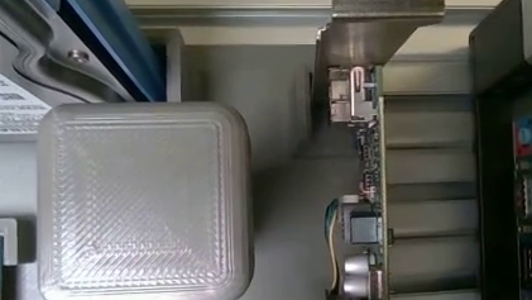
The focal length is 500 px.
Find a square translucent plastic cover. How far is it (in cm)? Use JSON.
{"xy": [147, 227], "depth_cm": 6.3}
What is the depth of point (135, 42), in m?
0.140
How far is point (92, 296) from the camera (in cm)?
6.4
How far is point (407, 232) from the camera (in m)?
0.217
